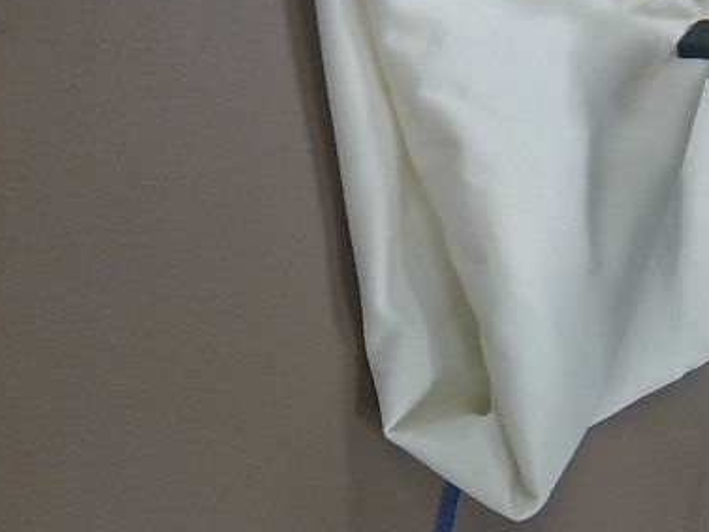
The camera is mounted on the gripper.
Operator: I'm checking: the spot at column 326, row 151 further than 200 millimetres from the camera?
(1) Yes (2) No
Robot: (1)
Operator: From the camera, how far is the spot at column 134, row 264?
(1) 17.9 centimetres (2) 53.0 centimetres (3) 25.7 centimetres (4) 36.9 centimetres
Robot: (3)
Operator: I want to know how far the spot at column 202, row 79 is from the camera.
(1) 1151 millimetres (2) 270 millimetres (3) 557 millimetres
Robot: (2)
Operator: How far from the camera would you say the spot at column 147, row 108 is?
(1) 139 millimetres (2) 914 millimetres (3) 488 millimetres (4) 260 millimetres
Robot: (4)
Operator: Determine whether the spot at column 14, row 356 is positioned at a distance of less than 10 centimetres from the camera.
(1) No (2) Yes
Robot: (1)
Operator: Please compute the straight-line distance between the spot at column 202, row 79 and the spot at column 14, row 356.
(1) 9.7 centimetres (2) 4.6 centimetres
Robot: (1)
